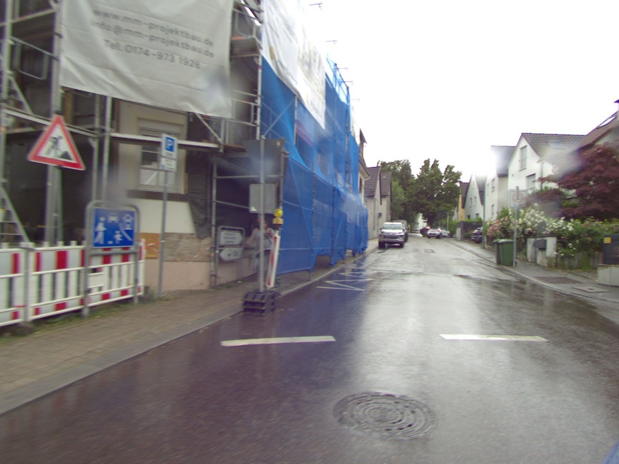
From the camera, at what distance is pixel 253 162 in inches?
283

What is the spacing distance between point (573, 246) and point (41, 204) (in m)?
17.4

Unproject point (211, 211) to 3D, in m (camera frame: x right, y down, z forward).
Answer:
(-2.23, -0.44, 9.19)

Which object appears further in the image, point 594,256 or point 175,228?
point 594,256

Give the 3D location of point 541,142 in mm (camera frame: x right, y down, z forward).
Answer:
(20646, -7699, 35660)

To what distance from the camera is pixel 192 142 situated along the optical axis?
26.3 feet

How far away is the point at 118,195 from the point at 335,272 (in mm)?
6811

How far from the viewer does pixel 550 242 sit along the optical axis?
1561cm

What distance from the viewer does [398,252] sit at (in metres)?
22.4

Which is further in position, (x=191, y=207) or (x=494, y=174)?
(x=494, y=174)

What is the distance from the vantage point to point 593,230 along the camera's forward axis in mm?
14965

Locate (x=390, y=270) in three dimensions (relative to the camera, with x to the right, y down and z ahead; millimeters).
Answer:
(2691, 1235, 13306)

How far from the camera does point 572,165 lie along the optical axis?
19316mm

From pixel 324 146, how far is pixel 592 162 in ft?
44.6

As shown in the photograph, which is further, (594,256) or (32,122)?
(594,256)

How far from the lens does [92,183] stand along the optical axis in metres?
8.28

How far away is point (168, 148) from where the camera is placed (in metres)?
7.49

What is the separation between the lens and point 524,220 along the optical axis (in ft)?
59.7

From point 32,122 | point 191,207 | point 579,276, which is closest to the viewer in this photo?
point 32,122

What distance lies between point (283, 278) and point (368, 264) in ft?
18.0

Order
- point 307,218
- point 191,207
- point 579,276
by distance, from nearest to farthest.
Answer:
point 191,207, point 307,218, point 579,276

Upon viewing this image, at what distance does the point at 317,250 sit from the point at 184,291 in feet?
13.6

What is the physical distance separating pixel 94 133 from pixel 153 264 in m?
2.71
